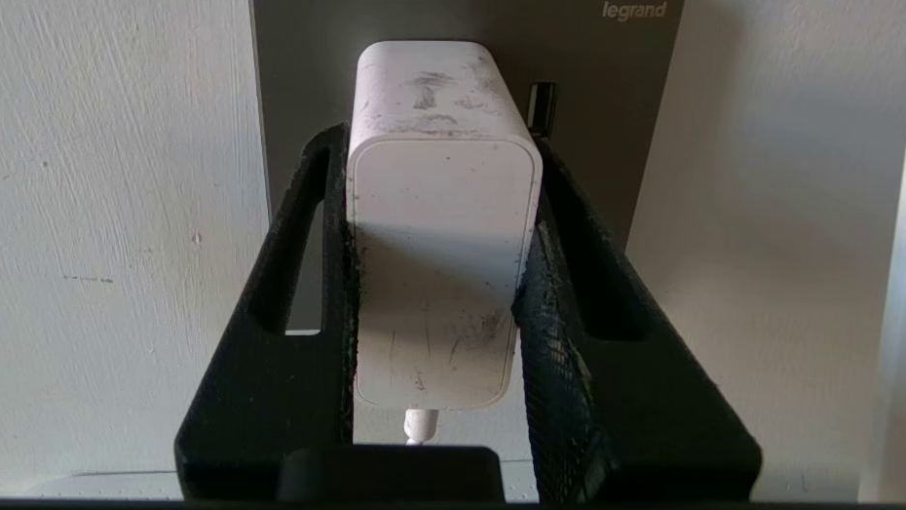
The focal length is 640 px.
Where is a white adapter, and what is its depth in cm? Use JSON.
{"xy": [443, 222], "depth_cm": 9.8}
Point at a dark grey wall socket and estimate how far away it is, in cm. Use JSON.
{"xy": [470, 9], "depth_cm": 12.9}
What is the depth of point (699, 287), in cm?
18.1
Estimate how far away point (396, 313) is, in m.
0.11
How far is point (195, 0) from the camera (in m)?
0.14
